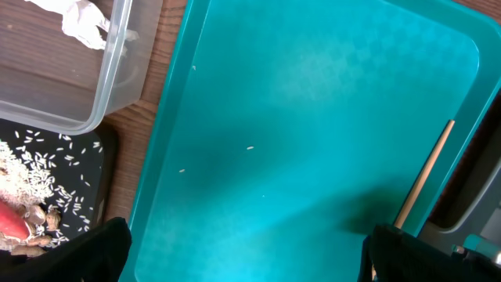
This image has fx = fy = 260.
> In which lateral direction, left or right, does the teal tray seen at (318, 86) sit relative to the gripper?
Easy: right.
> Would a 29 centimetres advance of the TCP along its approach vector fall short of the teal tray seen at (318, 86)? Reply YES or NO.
NO.
